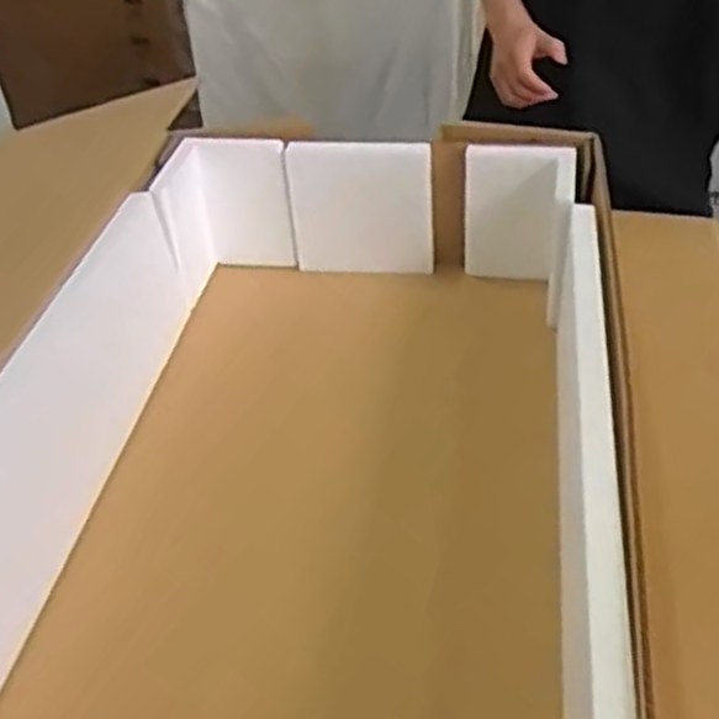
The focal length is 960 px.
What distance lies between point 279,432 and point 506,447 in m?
0.334

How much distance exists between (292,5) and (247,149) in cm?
74.3

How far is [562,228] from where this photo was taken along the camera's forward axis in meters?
0.952

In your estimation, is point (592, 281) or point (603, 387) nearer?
point (603, 387)

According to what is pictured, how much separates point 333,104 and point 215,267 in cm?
75.8

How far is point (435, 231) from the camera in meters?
1.124

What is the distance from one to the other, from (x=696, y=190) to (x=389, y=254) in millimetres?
504

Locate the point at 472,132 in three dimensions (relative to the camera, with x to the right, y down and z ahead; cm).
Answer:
(12.7, -25.5, 105.6)

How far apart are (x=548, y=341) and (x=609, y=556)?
0.496m

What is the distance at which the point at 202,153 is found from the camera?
3.527ft

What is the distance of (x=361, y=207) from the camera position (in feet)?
3.678

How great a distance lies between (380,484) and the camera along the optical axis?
78.0cm

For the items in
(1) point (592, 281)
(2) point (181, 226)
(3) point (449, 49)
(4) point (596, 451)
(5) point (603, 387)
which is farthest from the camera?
(3) point (449, 49)

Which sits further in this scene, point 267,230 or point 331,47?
point 331,47

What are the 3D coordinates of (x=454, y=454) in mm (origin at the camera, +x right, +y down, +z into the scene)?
(82, 81, 827)

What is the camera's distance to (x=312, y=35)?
5.702ft

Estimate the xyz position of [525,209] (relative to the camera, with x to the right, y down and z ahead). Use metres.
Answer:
(0.188, -0.170, 1.063)

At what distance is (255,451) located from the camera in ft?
2.530

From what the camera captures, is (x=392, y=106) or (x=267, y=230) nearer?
(x=267, y=230)

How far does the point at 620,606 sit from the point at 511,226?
1.973 ft

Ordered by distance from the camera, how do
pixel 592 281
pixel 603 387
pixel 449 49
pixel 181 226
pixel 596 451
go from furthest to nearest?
pixel 449 49 → pixel 181 226 → pixel 592 281 → pixel 603 387 → pixel 596 451

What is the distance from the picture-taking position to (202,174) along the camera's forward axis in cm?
108.9

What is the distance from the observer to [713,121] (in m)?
1.254
